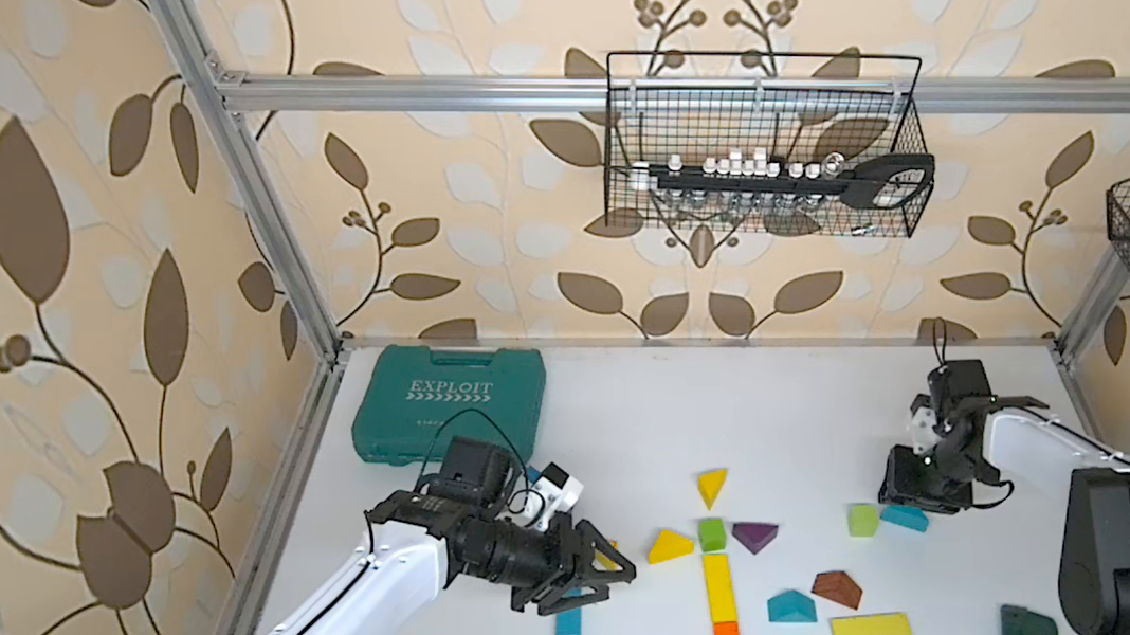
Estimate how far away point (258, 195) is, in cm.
103.7
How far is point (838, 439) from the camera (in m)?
1.09
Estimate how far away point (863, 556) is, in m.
1.02
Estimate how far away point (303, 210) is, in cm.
109.1
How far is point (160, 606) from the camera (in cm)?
86.4
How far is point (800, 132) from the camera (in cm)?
98.3
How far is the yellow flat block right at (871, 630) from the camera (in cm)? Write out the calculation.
Edge pixels: (832, 630), (910, 630)
Real size ≈ 9.3 cm
Size in the image = 910 − 832 = 78 px
Focal length ≈ 780 px
Distance from the camera = focal length × real size ÷ size in the image = 780 × 9.3 ÷ 78 = 93.0 cm
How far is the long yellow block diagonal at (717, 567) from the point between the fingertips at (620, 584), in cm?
21.5
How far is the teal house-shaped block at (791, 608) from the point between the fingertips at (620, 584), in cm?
24.0
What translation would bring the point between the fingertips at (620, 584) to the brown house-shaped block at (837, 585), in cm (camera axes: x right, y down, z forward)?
25.9, 3.1, 14.1
